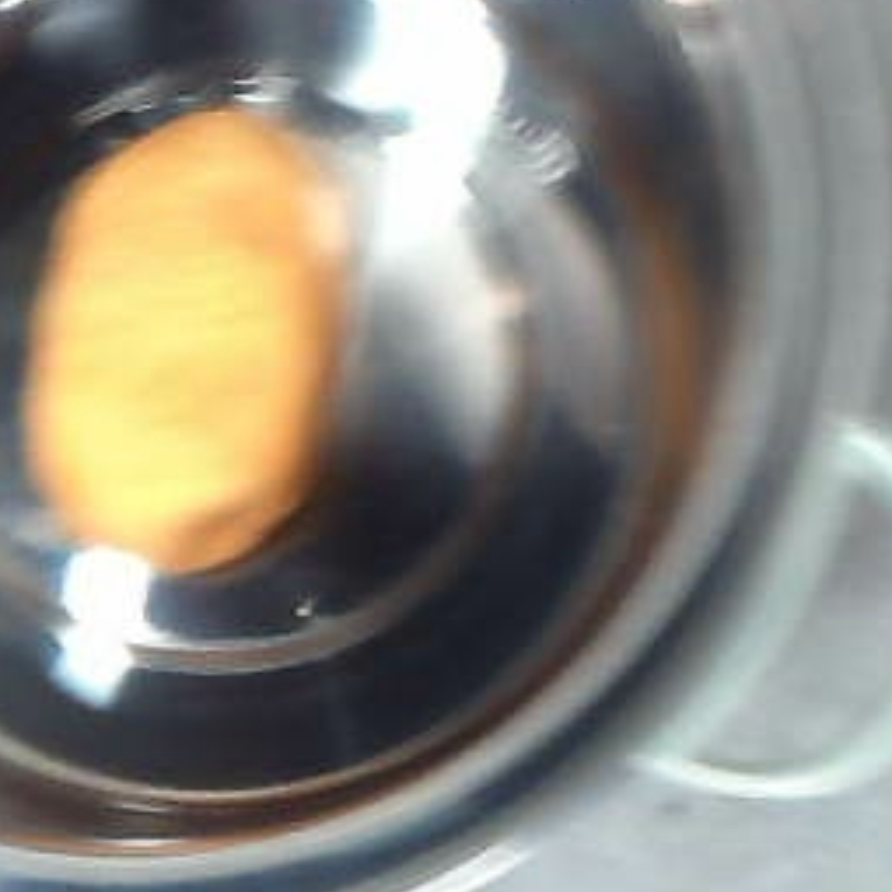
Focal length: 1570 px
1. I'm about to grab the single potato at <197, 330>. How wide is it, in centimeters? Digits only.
5.4
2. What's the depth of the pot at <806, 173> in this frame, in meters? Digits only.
0.277
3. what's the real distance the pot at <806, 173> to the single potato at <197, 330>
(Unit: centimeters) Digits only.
11.3
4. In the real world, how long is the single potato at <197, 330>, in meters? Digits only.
0.088
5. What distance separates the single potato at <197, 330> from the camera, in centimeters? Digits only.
28.6
